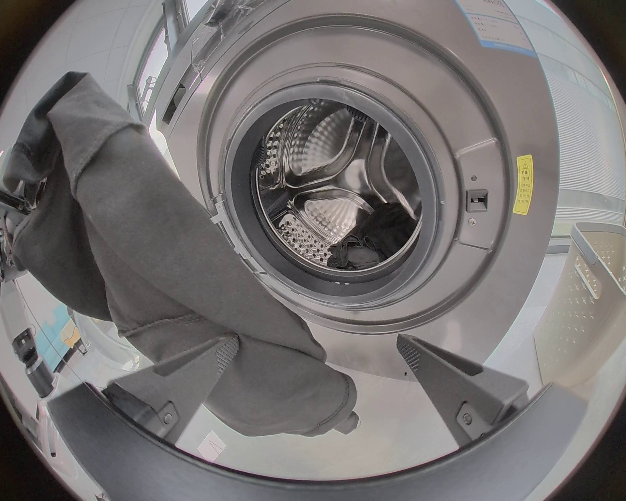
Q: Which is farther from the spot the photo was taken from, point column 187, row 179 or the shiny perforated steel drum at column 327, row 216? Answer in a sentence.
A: Seen from the camera, of point column 187, row 179 and the shiny perforated steel drum at column 327, row 216 the further one is the shiny perforated steel drum at column 327, row 216.
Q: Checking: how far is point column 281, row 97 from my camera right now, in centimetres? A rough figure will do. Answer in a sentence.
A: Point column 281, row 97 appears at a camera distance of 14 centimetres.
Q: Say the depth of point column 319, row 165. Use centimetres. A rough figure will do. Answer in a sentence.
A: From the viewpoint of this photo, point column 319, row 165 is 46 centimetres away.
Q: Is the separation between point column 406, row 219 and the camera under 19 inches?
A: yes
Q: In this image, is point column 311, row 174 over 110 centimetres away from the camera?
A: no
